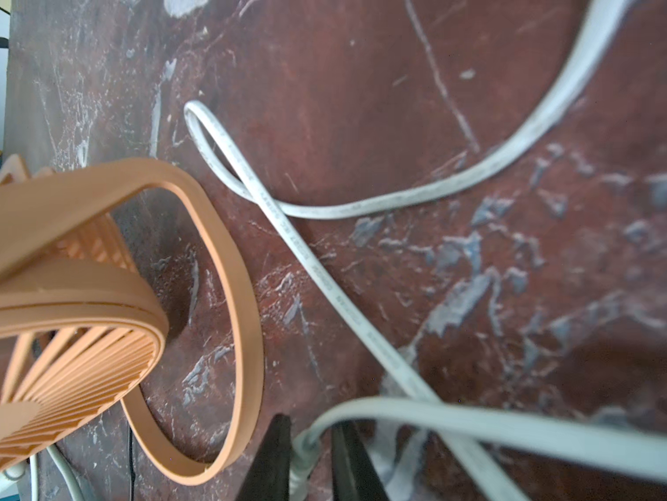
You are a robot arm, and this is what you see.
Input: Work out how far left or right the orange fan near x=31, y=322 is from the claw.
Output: Left 7.0 cm
